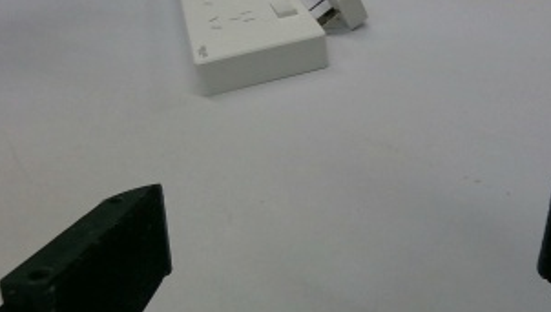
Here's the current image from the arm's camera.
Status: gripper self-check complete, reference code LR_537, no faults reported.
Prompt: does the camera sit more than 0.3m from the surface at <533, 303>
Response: no

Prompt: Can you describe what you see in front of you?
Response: I see a plain, pale surface that fills most of the view. At the top there is a white power strip with socket holes and a switch, and another white piece partly in view beside it. Two dark gripper fingers show at the lower left and right edges.

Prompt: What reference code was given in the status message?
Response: The reference code was LR_537.

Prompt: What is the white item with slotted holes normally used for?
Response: It is normally used to supply electricity to devices plugged into it.

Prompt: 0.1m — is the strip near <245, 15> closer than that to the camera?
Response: no

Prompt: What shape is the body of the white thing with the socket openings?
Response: The part I can see is a flat rectangular block.

